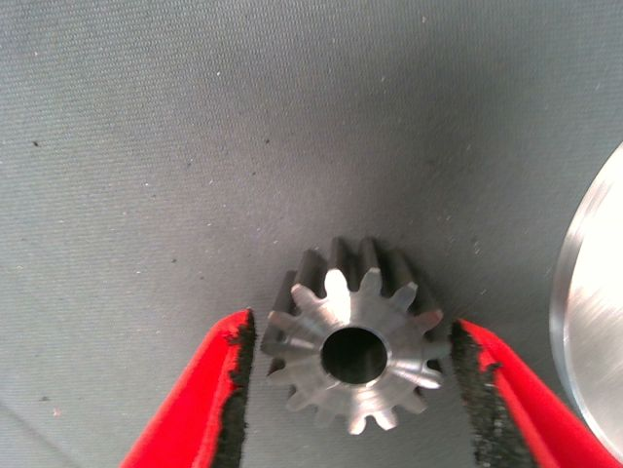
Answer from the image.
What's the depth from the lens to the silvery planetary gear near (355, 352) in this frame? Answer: 3.4 in
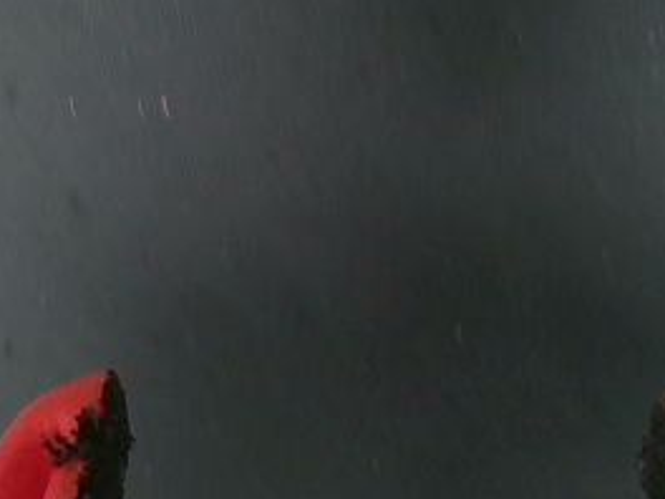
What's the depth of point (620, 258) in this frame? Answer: 6.0 in
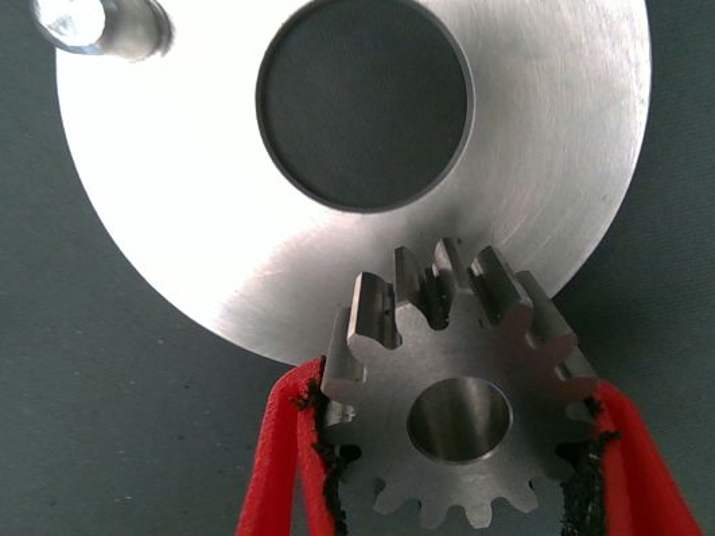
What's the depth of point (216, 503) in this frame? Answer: 6.3 in
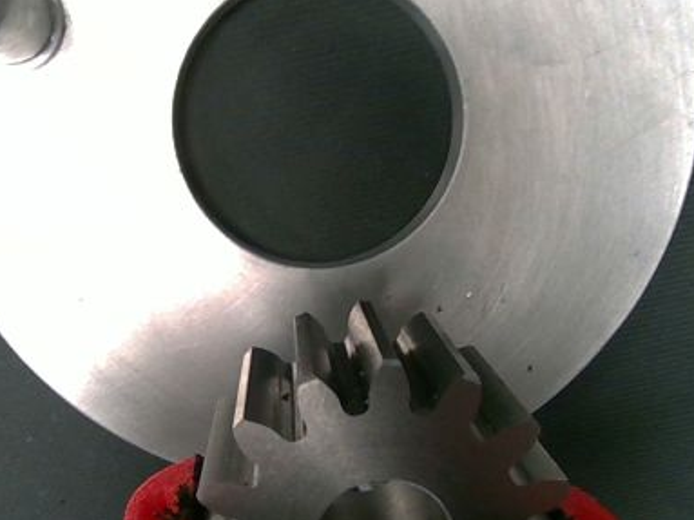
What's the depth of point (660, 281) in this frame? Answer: 5.7 in
